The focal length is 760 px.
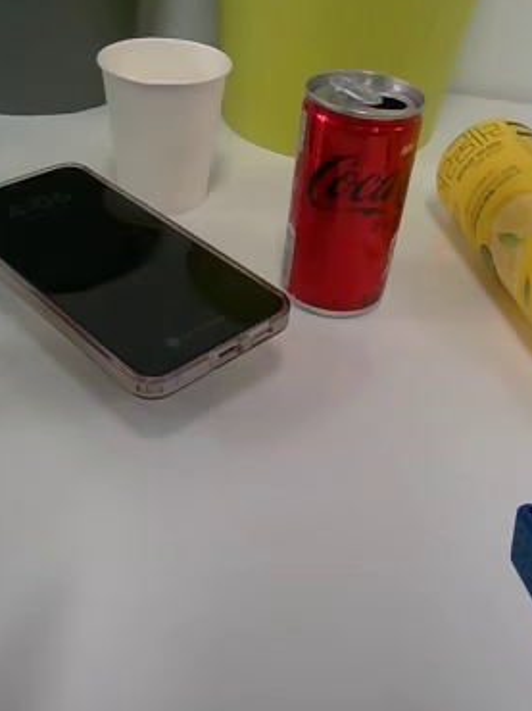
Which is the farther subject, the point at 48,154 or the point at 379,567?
the point at 48,154

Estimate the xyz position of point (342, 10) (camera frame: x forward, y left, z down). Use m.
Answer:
(0.434, -0.045, -0.203)

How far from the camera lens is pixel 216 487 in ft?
0.918

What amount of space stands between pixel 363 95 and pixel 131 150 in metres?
0.140

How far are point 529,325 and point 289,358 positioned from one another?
127 mm

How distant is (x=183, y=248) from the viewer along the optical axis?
333 millimetres

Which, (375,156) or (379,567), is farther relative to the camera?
(375,156)

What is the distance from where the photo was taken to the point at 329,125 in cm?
30.7

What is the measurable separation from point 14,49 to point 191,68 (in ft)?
0.485

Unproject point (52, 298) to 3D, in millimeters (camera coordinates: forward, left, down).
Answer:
(295, 85, -23)

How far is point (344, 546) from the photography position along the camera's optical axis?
266 mm

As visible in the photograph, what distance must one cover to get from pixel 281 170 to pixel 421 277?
0.138 meters

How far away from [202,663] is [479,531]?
0.111m

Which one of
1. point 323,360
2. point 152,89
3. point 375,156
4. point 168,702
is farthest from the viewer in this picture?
point 152,89

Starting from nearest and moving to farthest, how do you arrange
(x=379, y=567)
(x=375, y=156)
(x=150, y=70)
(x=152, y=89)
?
(x=379, y=567)
(x=375, y=156)
(x=152, y=89)
(x=150, y=70)

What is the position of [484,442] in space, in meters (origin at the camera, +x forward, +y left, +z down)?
(0.312, -0.089, 0.035)

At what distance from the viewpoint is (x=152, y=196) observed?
0.421 metres

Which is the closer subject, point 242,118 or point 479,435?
point 479,435

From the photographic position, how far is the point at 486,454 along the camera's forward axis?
307 millimetres

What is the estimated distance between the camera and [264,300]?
0.310 meters

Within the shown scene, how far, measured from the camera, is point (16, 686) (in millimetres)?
216

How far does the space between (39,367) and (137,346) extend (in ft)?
0.207

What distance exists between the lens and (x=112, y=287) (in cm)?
30.6
